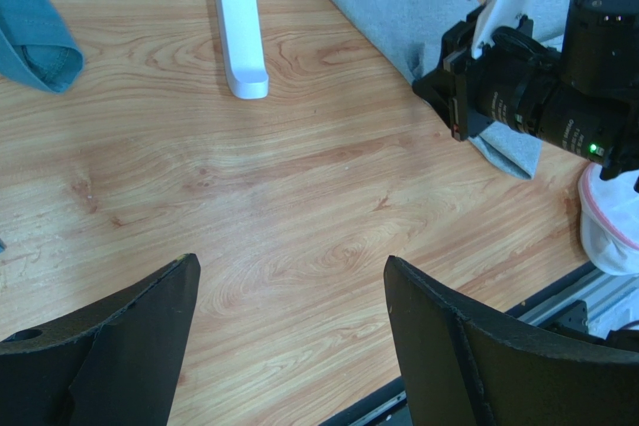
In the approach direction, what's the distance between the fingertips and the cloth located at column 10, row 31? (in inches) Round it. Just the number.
6

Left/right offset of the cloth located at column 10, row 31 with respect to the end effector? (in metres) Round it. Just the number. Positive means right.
-0.18

